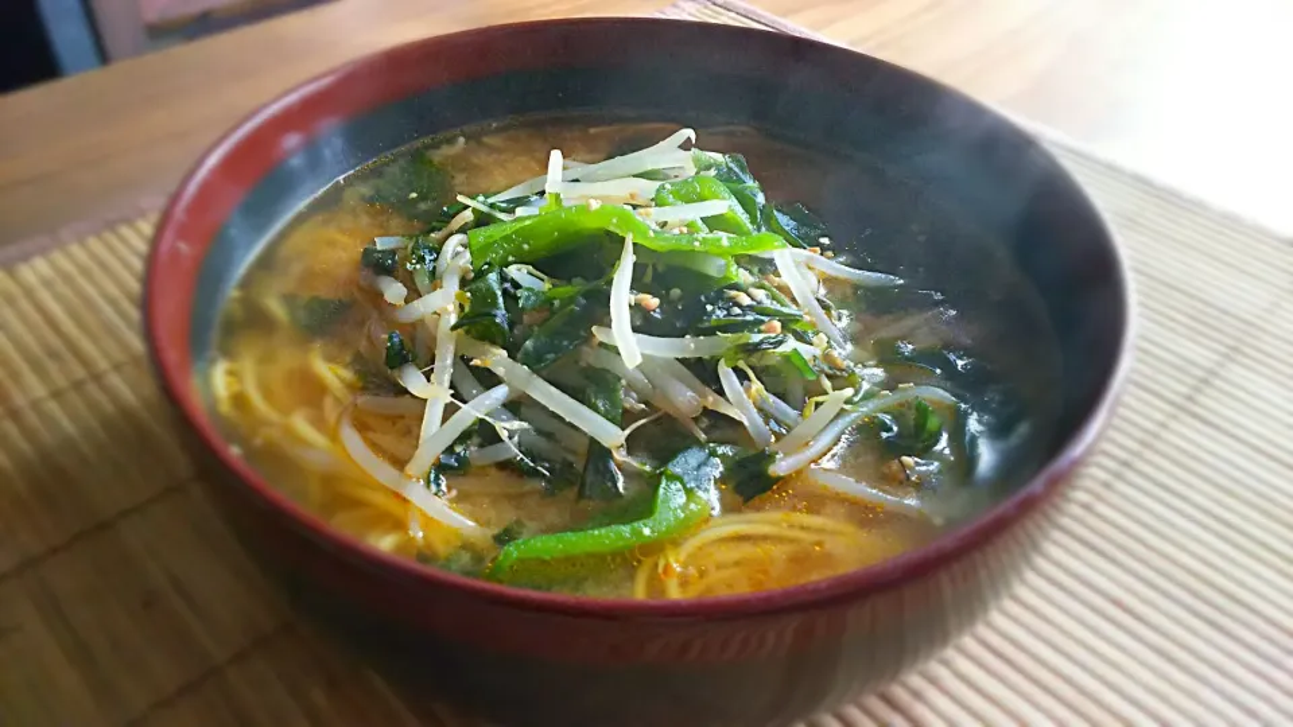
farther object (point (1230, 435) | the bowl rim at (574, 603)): point (1230, 435)
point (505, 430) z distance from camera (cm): 34.2
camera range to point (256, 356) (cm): 36.7
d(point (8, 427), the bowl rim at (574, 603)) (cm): 17.7
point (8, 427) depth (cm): 36.6
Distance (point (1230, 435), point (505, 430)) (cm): 17.6
